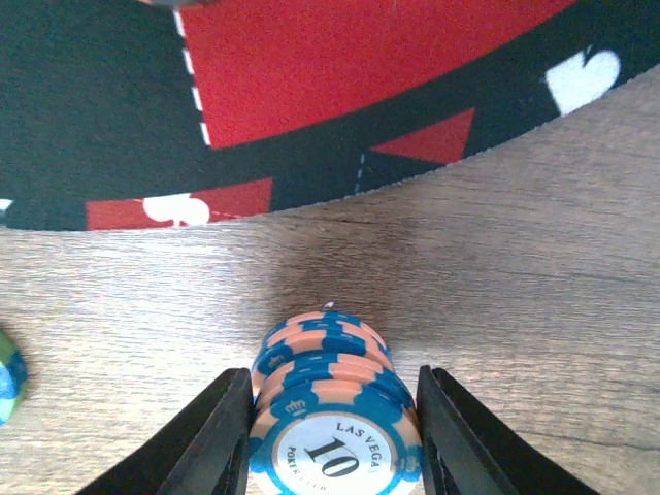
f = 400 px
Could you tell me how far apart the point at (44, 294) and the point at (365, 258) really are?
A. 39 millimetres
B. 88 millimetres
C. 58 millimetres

B.

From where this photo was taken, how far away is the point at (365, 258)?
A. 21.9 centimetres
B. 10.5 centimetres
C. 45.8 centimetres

B.

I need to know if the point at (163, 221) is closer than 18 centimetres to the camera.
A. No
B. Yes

B.

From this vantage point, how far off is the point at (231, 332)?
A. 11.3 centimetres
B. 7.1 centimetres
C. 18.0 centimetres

A.

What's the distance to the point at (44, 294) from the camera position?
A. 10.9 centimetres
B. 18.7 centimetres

A.

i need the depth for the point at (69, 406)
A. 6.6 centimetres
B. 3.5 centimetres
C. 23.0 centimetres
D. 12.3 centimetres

D.

